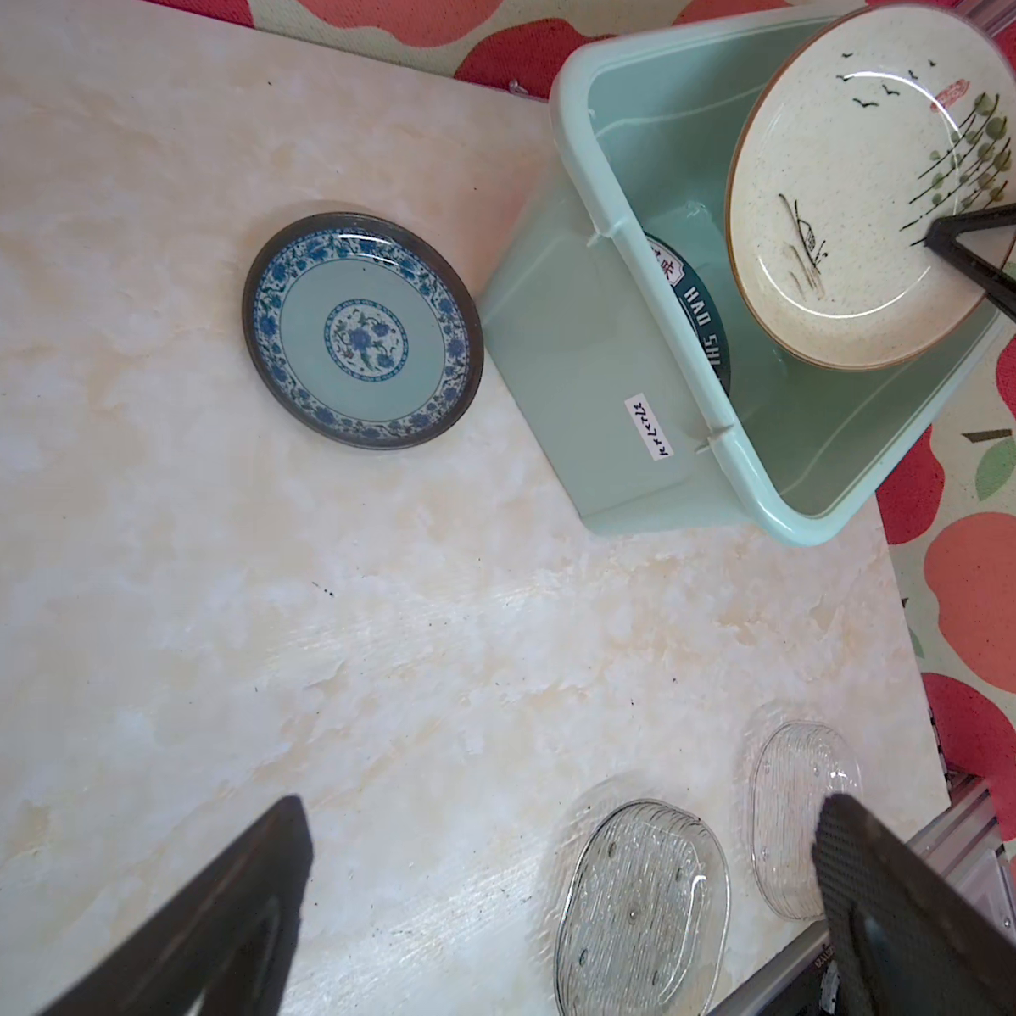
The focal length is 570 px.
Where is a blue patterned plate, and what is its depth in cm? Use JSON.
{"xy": [360, 310], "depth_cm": 38.4}
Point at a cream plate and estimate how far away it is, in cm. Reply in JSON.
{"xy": [886, 137], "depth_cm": 33.0}
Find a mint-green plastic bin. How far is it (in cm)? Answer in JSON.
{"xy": [587, 371], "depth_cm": 34.5}
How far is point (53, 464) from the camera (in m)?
0.292
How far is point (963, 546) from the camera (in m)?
0.641
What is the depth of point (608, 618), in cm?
44.3
